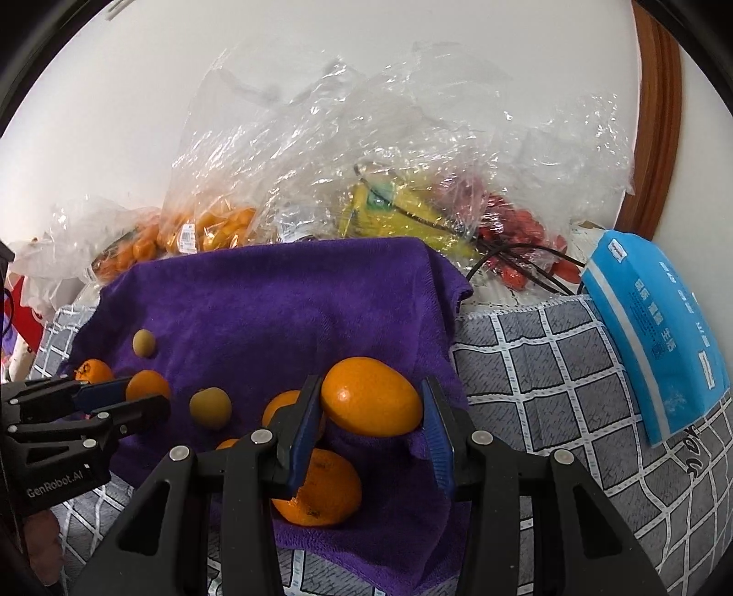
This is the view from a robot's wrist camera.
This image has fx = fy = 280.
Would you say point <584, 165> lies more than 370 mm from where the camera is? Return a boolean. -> False
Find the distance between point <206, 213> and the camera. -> 28.1 cm.
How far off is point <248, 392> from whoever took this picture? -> 16.7 cm.
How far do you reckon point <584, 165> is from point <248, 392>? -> 38.8 cm.
